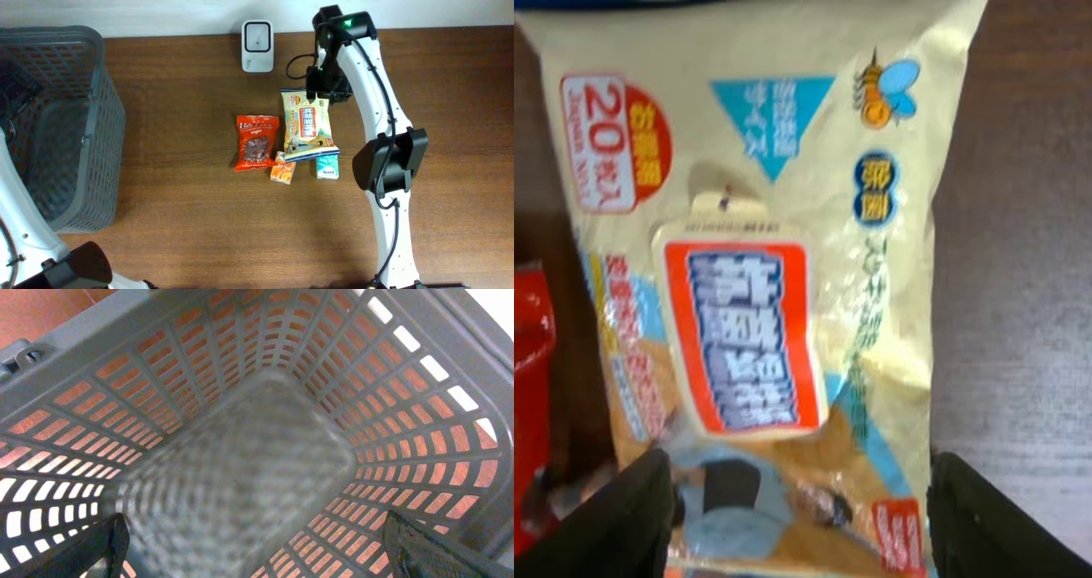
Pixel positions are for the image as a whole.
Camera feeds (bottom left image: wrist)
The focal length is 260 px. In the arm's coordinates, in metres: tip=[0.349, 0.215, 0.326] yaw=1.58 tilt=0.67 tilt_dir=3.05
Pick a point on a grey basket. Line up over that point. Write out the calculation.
Grey basket: at (240, 449)
Where the gripper would land: (239, 498)
Gap right in the picture ≈ 0.000 m
Gap up in the picture ≈ 0.074 m
Picture right, in the arm's axes = (cos(yaw), sin(yaw)) = (cos(1.58), sin(1.58)) = (-0.009, 1.000)
Picture up, in the arm's axes = (-sin(yaw), cos(yaw)) = (-1.000, -0.009)
Move = gap right × picture right + gap up × picture up = 0.000 × (-0.009, 1.000) + 0.074 × (-1.000, -0.009) = (-0.074, -0.001) m
Goal = tip + move = (0.349, 0.215) + (-0.074, -0.001) = (0.275, 0.214) m
Distance to move = √((-0.074)² + (-0.001)²) = 0.074 m
Lined up already (within 0.02 m)? 0.074 ≥ 0.02, so no
